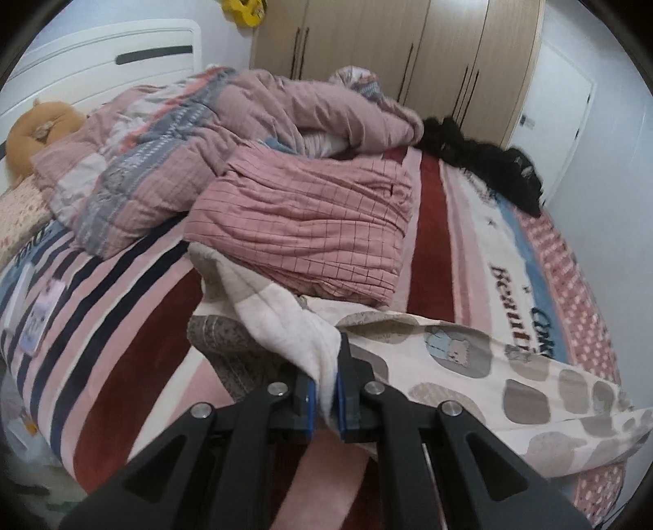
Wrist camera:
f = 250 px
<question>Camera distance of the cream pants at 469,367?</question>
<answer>25.5 cm</answer>
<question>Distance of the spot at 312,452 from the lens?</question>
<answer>18.1 cm</answer>
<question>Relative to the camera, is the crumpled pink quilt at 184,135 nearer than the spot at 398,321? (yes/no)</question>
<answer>No</answer>
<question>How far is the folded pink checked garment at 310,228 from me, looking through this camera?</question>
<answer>27.2 cm</answer>
